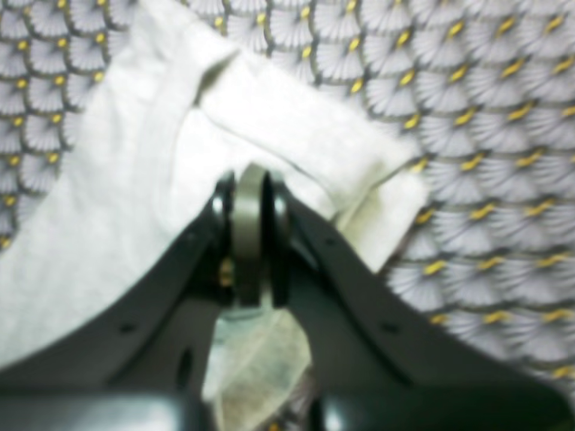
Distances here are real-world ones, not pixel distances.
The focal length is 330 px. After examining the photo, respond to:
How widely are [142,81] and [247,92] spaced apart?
0.07 m

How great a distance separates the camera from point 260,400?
158 millimetres

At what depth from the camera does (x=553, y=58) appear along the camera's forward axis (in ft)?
0.59

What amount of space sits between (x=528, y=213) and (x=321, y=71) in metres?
0.13

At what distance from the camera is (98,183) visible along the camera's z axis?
0.18 m

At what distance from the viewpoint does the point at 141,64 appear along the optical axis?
19.5 cm

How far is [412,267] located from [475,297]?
3.2 cm

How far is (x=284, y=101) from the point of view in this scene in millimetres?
183

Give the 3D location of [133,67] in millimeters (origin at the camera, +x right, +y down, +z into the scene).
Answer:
(-95, -91, 195)

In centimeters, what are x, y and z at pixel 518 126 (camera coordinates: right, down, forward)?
(12.0, -4.6, 17.9)

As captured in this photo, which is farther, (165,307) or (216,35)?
(216,35)

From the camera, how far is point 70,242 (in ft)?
0.60

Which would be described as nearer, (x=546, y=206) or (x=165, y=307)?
(x=165, y=307)

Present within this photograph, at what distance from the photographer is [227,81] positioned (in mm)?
186

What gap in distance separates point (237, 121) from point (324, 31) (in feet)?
0.25

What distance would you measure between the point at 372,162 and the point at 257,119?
0.07 m

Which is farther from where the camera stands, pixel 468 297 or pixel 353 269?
pixel 468 297

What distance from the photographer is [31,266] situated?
18.1 centimetres

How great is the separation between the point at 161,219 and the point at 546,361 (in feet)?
0.66

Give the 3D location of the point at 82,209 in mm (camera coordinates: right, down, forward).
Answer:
(-121, -4, 184)

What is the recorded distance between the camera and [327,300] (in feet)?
0.24
